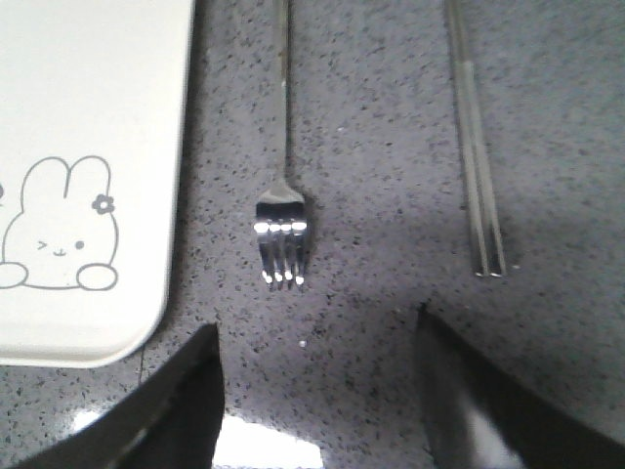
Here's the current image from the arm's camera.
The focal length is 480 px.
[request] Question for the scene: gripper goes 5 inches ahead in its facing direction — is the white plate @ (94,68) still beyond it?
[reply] yep
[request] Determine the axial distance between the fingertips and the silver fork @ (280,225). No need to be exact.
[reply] approximately 5 inches
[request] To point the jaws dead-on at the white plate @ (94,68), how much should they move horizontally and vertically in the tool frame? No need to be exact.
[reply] left: 5 inches and up: 2 inches
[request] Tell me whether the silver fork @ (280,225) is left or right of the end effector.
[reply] left
